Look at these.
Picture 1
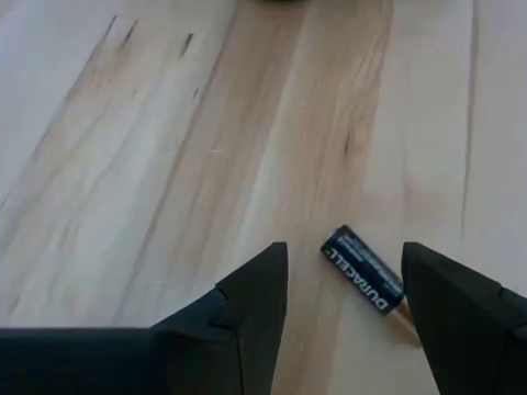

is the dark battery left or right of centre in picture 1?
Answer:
Right.
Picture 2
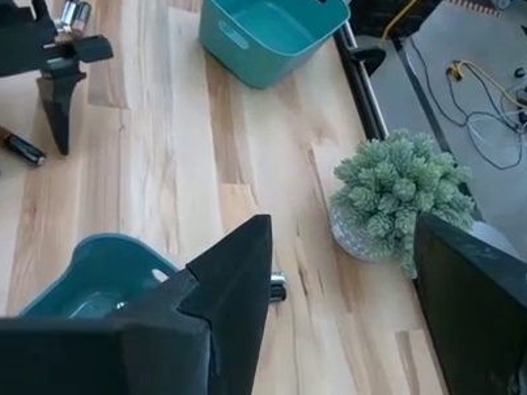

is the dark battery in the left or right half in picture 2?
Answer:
Left.
